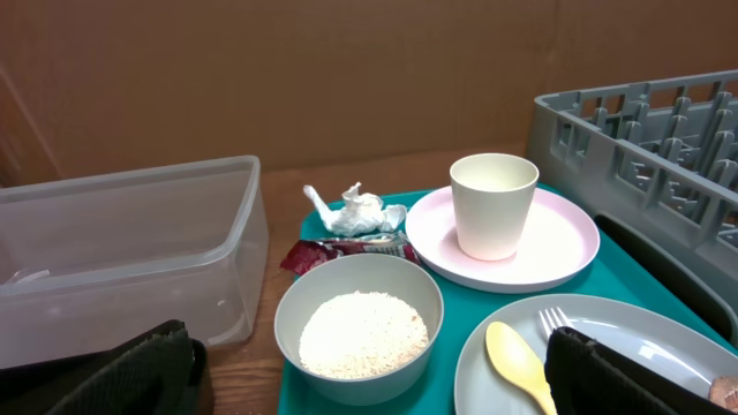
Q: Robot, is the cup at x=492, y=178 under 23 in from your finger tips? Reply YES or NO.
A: YES
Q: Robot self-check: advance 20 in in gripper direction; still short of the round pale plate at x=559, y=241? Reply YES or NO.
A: NO
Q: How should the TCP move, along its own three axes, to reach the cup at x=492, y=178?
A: 4.7 in right; 2.4 in down; 10.5 in forward
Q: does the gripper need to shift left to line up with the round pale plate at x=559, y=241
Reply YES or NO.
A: NO
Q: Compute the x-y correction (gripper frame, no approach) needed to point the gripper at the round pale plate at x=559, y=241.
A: 7.5 in right; 4.8 in down
